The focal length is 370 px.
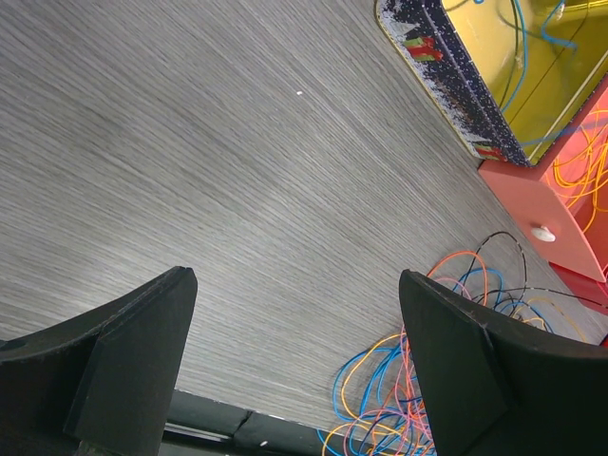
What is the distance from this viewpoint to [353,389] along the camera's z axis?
0.353 metres

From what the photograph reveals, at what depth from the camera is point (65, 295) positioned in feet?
0.695

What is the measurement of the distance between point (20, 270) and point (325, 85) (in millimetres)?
208

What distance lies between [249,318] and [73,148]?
157 millimetres

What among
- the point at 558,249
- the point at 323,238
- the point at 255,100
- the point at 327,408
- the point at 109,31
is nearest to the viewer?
the point at 109,31

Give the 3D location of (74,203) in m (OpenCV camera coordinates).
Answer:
(-0.124, -0.014, 0.200)

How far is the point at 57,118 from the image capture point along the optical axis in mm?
185

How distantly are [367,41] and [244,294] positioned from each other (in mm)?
192

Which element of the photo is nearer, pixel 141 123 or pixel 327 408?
pixel 141 123

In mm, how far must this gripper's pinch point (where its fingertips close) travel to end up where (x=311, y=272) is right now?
139

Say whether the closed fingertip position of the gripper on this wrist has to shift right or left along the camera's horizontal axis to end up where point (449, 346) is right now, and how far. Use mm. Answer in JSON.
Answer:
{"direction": "right", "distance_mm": 42}

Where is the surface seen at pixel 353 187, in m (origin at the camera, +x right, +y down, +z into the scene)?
(0.037, -0.032, 0.281)

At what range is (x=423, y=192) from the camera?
0.315 meters

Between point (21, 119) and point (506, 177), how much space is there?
334 millimetres

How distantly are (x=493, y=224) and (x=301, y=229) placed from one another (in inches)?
8.57

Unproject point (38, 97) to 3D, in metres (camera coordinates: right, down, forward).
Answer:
(-0.129, -0.064, 0.179)

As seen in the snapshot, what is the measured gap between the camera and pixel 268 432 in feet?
1.112

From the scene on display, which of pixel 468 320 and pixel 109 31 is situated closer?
pixel 468 320

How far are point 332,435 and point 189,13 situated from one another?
1.230 ft

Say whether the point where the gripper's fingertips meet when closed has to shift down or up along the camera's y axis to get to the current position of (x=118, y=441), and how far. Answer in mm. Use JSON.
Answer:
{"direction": "down", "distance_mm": 31}

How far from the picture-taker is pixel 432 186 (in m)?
0.318

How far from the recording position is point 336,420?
35.7cm

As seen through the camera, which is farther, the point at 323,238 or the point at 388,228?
the point at 388,228

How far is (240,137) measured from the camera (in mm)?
230

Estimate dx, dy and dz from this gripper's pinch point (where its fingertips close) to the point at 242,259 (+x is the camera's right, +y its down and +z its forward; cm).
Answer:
(-3.9, 0.2, 10.7)

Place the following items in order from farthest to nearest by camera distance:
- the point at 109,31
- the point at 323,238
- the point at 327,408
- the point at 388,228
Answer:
the point at 327,408, the point at 388,228, the point at 323,238, the point at 109,31

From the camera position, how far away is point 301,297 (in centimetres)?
29.1
